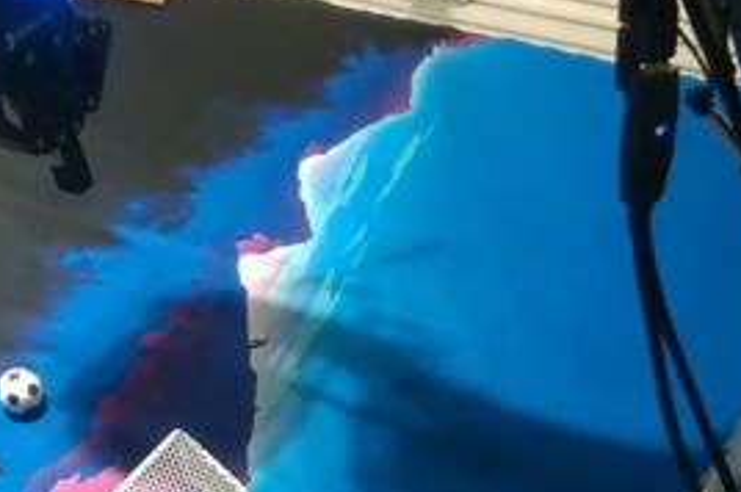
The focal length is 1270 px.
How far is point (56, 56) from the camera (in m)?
0.772
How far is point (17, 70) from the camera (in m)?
0.758
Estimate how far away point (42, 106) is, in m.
0.773
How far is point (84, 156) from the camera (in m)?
0.819
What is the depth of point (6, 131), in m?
0.764
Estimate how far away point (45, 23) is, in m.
0.764
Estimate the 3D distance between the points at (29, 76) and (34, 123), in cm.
4.9
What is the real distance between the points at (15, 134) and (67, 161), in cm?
5.0
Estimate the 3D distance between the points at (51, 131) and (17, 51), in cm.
5.5
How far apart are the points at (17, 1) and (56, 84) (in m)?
0.075
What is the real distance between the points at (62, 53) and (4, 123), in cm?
5.6
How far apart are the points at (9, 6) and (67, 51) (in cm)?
6.2
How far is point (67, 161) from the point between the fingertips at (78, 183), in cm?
2.8
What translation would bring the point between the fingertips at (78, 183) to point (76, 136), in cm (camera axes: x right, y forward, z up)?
0.2, -2.8, 2.5
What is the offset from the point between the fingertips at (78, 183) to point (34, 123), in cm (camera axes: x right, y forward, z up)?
-2.4, -3.3, 3.2
